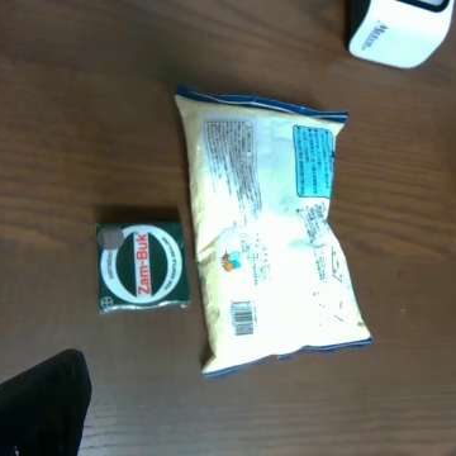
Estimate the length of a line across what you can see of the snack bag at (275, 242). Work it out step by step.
True span ≈ 19.5 cm
Endpoints: (261, 99), (287, 354)
Apparent span = √((287 - 261)² + (354 - 99)²) = 256 px
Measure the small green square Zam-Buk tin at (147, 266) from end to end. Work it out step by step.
True span ≈ 6.0 cm
Endpoints: (99, 268), (186, 265)
Apparent span = √((186 - 99)² + (268 - 265)²) = 87 px
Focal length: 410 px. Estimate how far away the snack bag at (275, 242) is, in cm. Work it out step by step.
Depth = focal length × true span / apparent span = 410 × 19.5 / 256 = 31.2 cm
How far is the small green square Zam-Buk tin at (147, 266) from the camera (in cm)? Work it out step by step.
Depth = focal length × true span / apparent span = 410 × 6.0 / 87 = 28.3 cm
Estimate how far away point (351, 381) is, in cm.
36.1
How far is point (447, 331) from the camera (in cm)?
40.4
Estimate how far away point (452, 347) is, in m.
0.403
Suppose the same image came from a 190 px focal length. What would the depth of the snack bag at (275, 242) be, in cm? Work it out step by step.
Depth = focal length × true span / apparent span = 190 × 19.5 / 256 = 14.5 cm
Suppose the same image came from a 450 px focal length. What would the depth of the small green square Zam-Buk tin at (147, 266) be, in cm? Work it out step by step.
Depth = focal length × true span / apparent span = 450 × 6.0 / 87 = 31.0 cm
